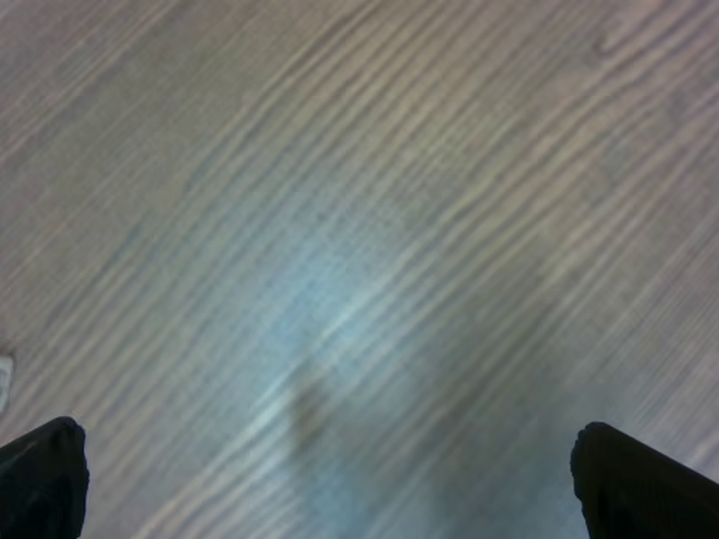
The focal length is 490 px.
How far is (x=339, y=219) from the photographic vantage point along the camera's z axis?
26.0 cm

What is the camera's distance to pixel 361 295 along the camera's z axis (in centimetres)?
25.2

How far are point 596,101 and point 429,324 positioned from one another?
0.493ft

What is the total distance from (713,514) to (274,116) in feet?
0.85

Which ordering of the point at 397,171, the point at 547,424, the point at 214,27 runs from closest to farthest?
the point at 547,424
the point at 397,171
the point at 214,27

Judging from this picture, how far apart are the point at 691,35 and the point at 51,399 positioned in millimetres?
396

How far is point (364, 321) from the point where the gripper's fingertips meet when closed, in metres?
0.16

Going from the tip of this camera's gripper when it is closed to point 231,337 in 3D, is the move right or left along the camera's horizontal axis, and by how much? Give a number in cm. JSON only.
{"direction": "left", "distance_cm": 6.4}

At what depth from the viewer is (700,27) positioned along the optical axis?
26.6 centimetres

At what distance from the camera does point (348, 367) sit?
9.71 inches

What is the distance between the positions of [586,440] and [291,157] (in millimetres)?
215

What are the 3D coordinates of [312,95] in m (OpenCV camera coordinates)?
(-0.027, -0.099, 0.274)

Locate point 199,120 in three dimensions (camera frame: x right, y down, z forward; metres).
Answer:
(-0.092, -0.086, 0.276)

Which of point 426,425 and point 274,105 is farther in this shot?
point 274,105

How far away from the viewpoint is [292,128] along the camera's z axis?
0.890 feet

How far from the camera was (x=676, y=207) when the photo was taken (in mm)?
250

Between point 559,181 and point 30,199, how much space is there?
11.68 inches

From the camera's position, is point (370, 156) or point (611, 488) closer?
point (611, 488)

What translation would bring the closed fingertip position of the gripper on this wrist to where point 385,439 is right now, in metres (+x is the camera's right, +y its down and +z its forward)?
(0.016, 0.049, 0.145)

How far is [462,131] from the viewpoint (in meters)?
0.27

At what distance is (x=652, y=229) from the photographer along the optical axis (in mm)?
249

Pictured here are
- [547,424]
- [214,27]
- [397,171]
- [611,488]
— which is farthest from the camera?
[214,27]

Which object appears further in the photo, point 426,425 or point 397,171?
point 397,171

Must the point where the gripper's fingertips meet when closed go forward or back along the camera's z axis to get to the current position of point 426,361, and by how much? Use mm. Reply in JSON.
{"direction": "forward", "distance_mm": 150}

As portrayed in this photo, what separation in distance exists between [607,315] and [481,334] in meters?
0.06

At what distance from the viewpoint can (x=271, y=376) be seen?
0.815 feet

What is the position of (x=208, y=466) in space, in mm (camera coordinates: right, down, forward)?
(-76, 100, 242)
